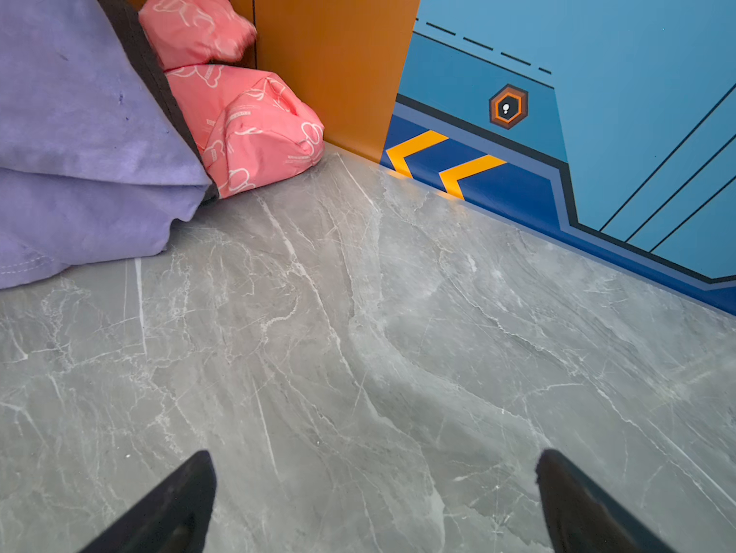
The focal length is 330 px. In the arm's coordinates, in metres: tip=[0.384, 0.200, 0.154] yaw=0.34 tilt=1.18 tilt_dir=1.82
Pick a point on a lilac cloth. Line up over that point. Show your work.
Lilac cloth: at (63, 174)
Where the gripper would land: (325, 525)
Error right in the image ≈ -0.213 m
Error up in the image ≈ 0.186 m
Image right, in the arm's axes = (cos(yaw), sin(yaw)) = (cos(0.34), sin(0.34)) = (0.943, 0.333)
Image up, in the arm's axes = (-sin(yaw), cos(yaw)) = (-0.333, 0.943)
Move = error right * image right + error up * image up = -0.213 * (0.943, 0.333) + 0.186 * (-0.333, 0.943) = (-0.263, 0.104) m
Goal = tip + move = (0.384, 0.200) + (-0.263, 0.104) = (0.121, 0.304) m
Distance to move = sqrt((-0.263)^2 + 0.104^2) = 0.283 m
Already lined up (within 0.02 m)? 0.283 >= 0.02, so no
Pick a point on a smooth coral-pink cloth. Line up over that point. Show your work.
Smooth coral-pink cloth: at (256, 131)
Where the gripper would land: (325, 525)
Error right in the image ≈ -0.101 m
Error up in the image ≈ 0.287 m
Image right, in the arm's axes = (cos(yaw), sin(yaw)) = (cos(0.34), sin(0.34)) = (0.943, 0.333)
Image up, in the arm's axes = (-sin(yaw), cos(yaw)) = (-0.333, 0.943)
Move = error right * image right + error up * image up = -0.101 * (0.943, 0.333) + 0.287 * (-0.333, 0.943) = (-0.191, 0.237) m
Goal = tip + move = (0.384, 0.200) + (-0.191, 0.237) = (0.193, 0.437) m
Distance to move = sqrt((-0.191)^2 + 0.237^2) = 0.304 m
Already lined up (within 0.02 m)? 0.304 >= 0.02, so no
